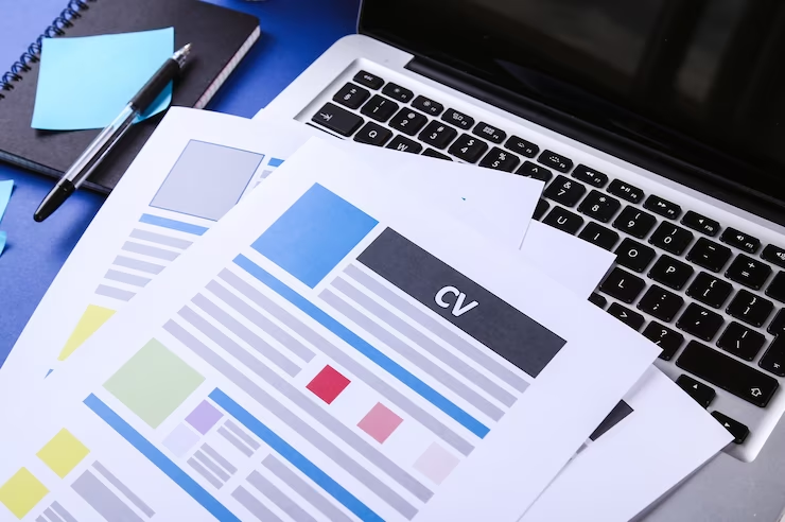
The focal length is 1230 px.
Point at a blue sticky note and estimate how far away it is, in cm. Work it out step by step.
Location: (98, 77)
Edges: (35, 104), (173, 46)
Apparent size = √((173 - 35)² + (104 - 46)²) = 150 px
Actual size ≈ 8.1 cm
Depth = focal length × actual size / apparent size = 1230 × 8.1 / 150 = 66.4 cm
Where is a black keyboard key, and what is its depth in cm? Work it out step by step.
Location: (728, 373)
Edges: (681, 352), (772, 395)
Apparent size = √((772 - 681)² + (395 - 352)²) = 101 px
Actual size ≈ 4.3 cm
Depth = focal length × actual size / apparent size = 1230 × 4.3 / 101 = 52.4 cm
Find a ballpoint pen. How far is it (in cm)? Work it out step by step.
Location: (111, 135)
Edges: (35, 220), (190, 44)
Apparent size = √((190 - 35)² + (220 - 44)²) = 235 px
Actual size ≈ 11.8 cm
Depth = focal length × actual size / apparent size = 1230 × 11.8 / 235 = 61.8 cm
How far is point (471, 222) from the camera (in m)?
0.554
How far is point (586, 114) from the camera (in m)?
0.620
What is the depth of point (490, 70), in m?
0.634
